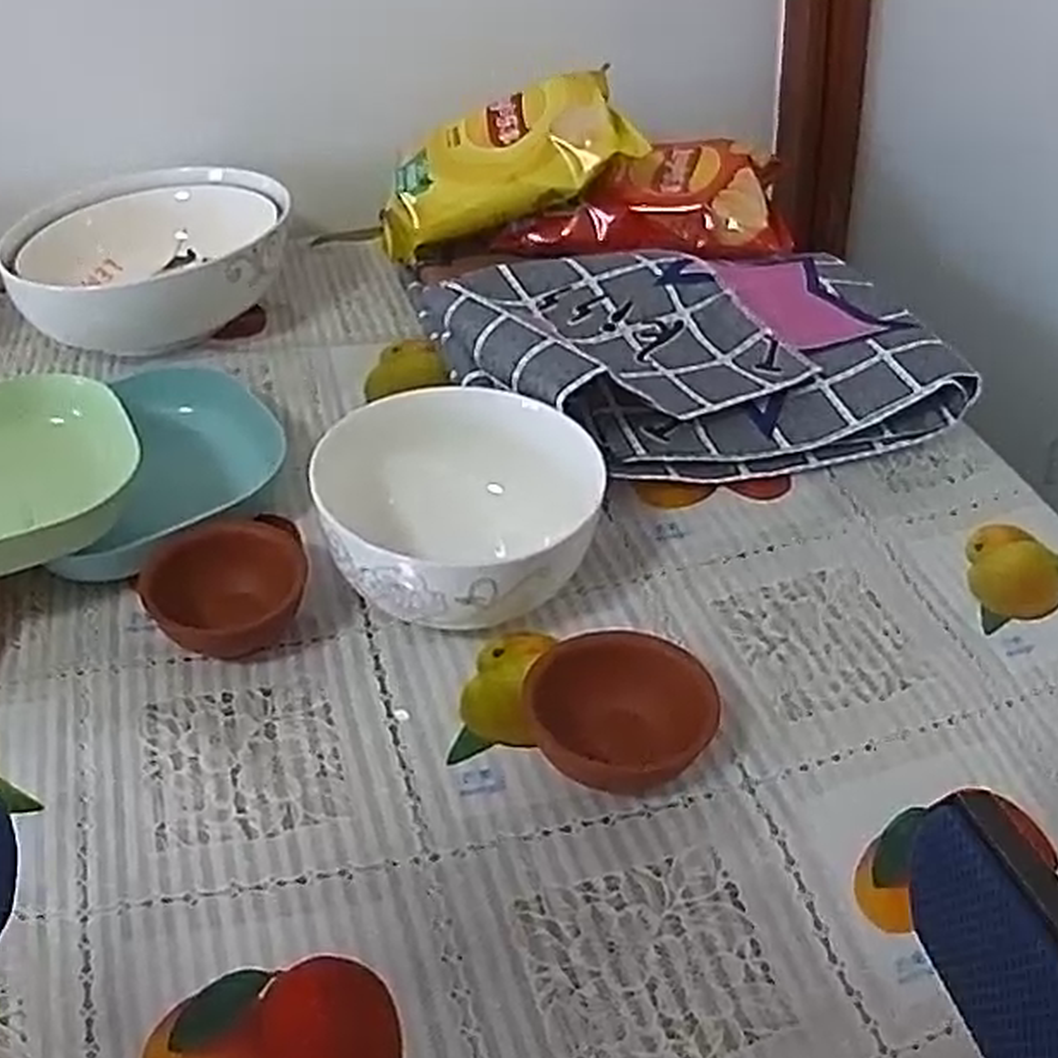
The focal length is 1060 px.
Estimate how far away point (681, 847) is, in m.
0.356
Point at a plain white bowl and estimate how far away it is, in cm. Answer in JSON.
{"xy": [160, 217], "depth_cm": 71.6}
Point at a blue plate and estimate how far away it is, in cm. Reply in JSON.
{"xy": [206, 442], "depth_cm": 54.6}
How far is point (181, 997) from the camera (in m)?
0.312
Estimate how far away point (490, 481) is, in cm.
47.8
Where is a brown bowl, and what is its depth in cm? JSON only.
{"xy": [617, 705], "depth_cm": 39.6}
